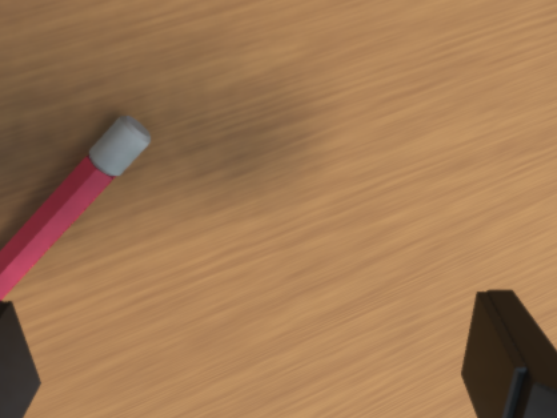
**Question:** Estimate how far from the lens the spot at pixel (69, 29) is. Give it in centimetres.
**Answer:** 10.7 centimetres

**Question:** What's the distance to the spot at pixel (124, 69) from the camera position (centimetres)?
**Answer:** 11.6 centimetres

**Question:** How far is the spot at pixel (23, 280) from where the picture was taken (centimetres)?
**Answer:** 13.8 centimetres

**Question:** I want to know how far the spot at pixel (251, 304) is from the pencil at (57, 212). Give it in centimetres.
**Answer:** 7.7 centimetres

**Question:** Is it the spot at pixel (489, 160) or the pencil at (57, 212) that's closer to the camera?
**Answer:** The pencil at (57, 212)

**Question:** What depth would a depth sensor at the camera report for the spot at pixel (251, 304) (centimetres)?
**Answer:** 17.8 centimetres

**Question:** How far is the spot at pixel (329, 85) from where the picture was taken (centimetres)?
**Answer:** 13.9 centimetres

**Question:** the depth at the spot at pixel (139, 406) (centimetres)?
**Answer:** 18.6 centimetres

